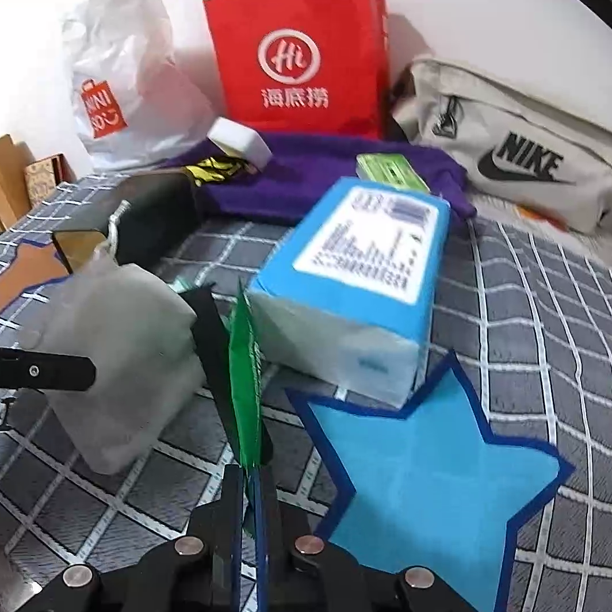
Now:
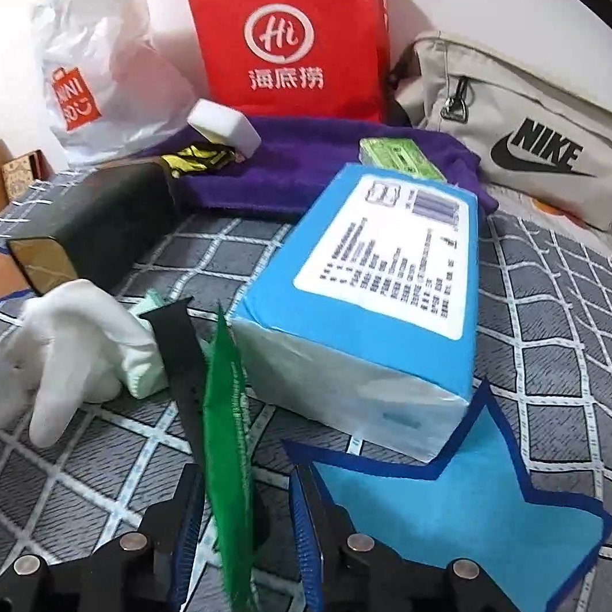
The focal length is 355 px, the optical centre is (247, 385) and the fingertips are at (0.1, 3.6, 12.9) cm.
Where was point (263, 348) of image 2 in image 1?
[270, 312]
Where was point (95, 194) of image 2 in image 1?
[130, 196]
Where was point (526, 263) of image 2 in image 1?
[498, 260]
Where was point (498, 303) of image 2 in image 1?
[470, 292]
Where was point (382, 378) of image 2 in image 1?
[356, 331]
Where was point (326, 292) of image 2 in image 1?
[317, 272]
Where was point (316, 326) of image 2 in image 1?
[308, 295]
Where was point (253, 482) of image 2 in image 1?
[262, 418]
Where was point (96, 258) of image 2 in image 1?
[129, 251]
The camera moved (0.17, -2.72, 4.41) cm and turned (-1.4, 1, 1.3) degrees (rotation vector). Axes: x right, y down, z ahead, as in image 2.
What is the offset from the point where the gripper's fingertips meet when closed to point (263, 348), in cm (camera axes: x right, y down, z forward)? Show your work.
Match in image 1: (270, 312)
Lens distortion: small
Corrected for the turn = (270, 312) rotated by (1.4, -1, -1.3) degrees = (262, 303)
Parallax in y = 303 - 348 = -45 px
Pixels from centre = 303 - 385 = -82 px
Depth = (focal length * move down - pixels from centre * move ahead) / parallax = (355 * (-2.72) - (-82) * 4.41) / (-45) = (-965.6 - (-361.62)) / (-45) = -603.98 / (-45) = 13.4 cm
Right of the camera = (x - centre x) * depth / focal length = (263 - 247) * 13.4 / 355 = 0.6 cm
Down from the camera = (y - centre y) * depth / focal length = (348 - 385) * 13.4 / 355 = -1.4 cm
Offset = (right, down, depth) - fingertips = (0.6, -1.4, 13.4) - (0.1, 3.6, 12.9) = (0.5, -5.0, 0.5) cm
Between the fingers? no
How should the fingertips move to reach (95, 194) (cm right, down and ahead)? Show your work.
Match in image 1: (130, 196)
Lens distortion: too large to triangulate
Estimated depth ≈ 20.5 cm
Right of the camera ≈ -10.6 cm
Down from the camera ≈ -13.3 cm
Offset = (right, down, depth) - fingertips = (-10.6, -13.3, 20.5) - (0.1, 3.6, 12.9) = (-10.7, -16.9, 7.6) cm
Between the fingers? no
